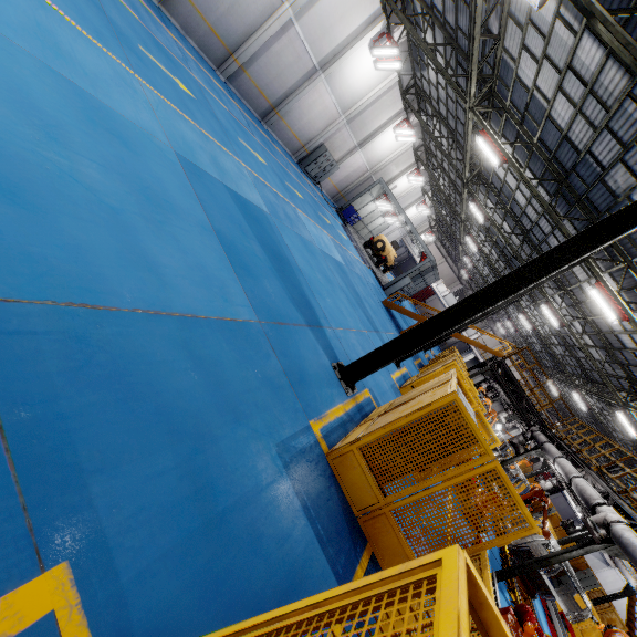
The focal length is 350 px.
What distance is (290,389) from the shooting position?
19.0 ft

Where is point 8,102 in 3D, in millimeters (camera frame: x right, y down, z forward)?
(-3365, -2341, 3884)

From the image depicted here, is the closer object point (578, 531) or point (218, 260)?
point (218, 260)

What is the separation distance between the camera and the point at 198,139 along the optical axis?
8805 millimetres

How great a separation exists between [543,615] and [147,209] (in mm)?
18771

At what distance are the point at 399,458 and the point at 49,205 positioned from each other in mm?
5319

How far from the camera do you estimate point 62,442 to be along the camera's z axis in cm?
249

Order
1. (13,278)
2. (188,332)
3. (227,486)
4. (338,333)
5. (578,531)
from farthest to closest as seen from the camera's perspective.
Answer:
1. (578,531)
2. (338,333)
3. (188,332)
4. (227,486)
5. (13,278)

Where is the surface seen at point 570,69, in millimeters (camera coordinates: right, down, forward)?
(7062, -6985, 10003)

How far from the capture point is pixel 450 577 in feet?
3.55

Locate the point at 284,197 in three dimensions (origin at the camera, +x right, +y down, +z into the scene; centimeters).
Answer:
(-135, -483, 1424)

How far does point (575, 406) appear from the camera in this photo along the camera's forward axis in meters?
36.2

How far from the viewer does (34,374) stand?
258 centimetres

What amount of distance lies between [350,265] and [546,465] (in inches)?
728

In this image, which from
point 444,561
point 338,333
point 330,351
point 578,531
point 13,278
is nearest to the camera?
point 444,561

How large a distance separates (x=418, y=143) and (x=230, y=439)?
3218 cm

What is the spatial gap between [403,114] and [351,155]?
14.6 ft

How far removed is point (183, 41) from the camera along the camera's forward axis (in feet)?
45.0

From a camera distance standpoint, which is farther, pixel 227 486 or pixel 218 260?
pixel 218 260

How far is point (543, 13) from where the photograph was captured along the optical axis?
9853 mm

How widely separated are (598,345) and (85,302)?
25.1 metres

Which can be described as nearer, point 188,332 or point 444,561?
point 444,561

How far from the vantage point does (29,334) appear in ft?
8.88
